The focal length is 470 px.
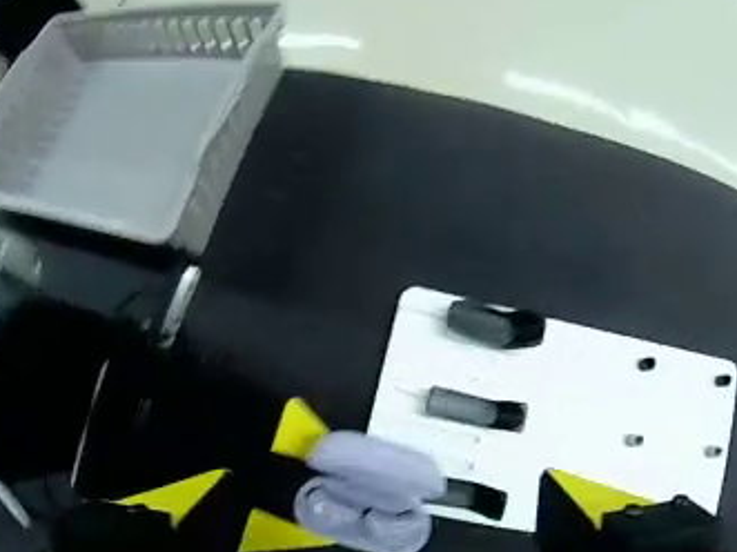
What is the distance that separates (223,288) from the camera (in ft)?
1.190

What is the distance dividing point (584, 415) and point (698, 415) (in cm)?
10.5

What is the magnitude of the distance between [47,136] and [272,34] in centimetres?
31.1

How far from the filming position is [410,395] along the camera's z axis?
1.055 ft

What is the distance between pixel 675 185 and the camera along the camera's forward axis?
36.2 centimetres

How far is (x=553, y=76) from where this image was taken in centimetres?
64.6

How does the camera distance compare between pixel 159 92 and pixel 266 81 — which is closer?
pixel 266 81

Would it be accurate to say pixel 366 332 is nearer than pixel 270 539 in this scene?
No

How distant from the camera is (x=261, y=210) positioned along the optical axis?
15.07 inches

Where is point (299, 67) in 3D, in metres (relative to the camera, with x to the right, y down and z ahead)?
(-0.070, -0.206, 0.432)

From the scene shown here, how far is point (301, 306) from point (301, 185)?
0.103 meters

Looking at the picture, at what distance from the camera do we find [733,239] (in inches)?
13.40

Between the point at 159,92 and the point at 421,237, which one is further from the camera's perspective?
the point at 159,92

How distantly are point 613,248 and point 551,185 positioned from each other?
0.241ft

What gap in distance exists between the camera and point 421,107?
404 mm

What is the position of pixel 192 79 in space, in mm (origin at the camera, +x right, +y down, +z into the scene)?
(-187, -209, 443)

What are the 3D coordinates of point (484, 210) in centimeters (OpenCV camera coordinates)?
(9.1, -5.3, 36.7)

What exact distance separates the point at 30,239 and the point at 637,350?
22.66 inches

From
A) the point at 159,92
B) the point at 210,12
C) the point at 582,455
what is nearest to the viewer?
the point at 582,455

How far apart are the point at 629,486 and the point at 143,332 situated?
0.332 m

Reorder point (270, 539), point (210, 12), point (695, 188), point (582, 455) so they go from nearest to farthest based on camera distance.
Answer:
point (270, 539) → point (582, 455) → point (695, 188) → point (210, 12)

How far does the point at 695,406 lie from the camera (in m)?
0.297

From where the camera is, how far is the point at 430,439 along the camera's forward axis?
0.311 metres
